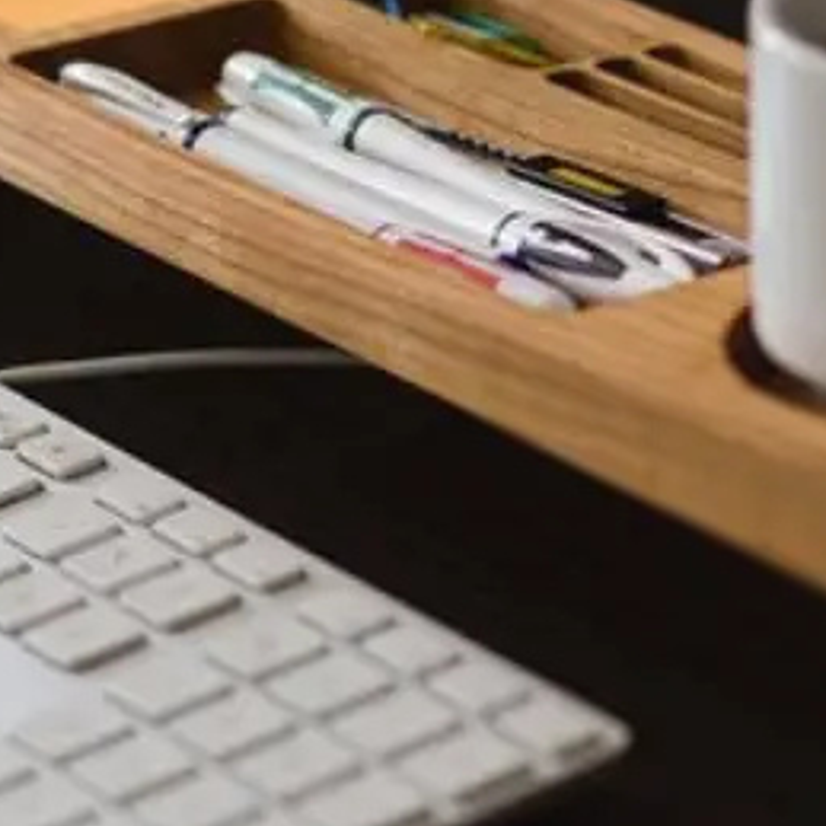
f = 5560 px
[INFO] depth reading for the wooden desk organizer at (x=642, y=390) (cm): 90
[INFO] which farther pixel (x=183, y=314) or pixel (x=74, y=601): pixel (x=183, y=314)
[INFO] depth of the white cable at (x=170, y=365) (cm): 107
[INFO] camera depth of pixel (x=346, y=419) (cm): 104
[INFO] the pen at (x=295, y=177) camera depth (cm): 101
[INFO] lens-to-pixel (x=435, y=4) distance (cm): 111
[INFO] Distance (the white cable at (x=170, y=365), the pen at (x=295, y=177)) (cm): 7
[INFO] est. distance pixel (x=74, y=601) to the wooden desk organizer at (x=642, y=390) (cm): 11
